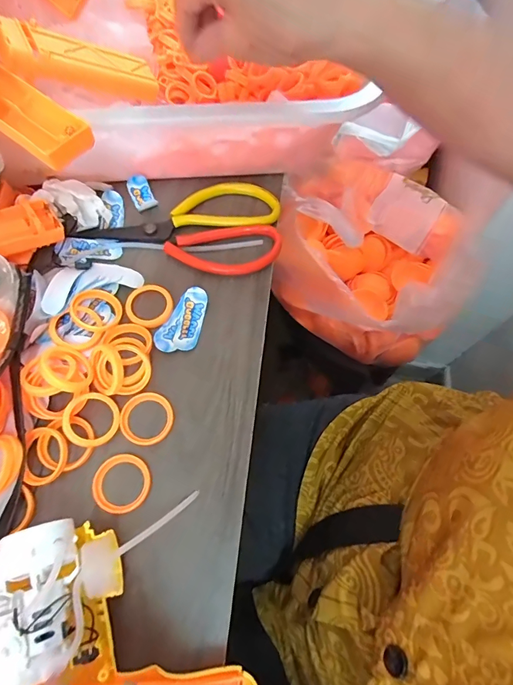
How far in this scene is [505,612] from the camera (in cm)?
15.2

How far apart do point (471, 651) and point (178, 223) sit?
31.6 centimetres

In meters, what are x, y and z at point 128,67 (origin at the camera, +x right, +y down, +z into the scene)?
(-0.097, -0.207, 0.303)

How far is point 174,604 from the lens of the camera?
0.752ft

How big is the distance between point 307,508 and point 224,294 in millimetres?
189

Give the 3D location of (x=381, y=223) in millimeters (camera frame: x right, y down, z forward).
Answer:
(187, -177, 598)

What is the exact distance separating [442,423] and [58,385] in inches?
10.85

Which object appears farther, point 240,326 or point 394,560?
point 240,326

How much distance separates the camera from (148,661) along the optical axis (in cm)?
20.9

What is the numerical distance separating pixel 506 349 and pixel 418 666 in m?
0.78

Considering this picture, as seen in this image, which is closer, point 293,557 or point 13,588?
point 13,588

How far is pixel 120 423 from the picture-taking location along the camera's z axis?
26.4cm

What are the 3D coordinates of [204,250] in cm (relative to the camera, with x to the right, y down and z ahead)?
(-4.2, -7.5, 32.6)

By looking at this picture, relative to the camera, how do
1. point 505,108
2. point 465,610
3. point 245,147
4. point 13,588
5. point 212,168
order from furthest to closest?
point 212,168, point 245,147, point 505,108, point 13,588, point 465,610

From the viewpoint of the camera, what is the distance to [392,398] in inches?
13.67

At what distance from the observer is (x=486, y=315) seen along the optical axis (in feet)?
2.67

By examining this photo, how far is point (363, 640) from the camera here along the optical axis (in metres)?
0.23

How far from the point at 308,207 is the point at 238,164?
16.3 centimetres

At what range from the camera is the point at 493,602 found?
0.16 m

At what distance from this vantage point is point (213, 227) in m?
0.33

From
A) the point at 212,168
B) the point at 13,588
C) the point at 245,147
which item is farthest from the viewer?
the point at 212,168

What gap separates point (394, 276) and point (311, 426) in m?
0.34

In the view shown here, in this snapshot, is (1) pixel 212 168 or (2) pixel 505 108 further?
(1) pixel 212 168
